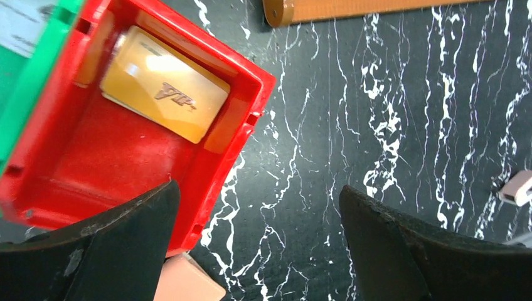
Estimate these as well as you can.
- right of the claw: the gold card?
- Nope
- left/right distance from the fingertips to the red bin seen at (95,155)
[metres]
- 0.138 m to the left
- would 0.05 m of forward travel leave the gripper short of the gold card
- Yep
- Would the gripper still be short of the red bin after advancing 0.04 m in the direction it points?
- Yep
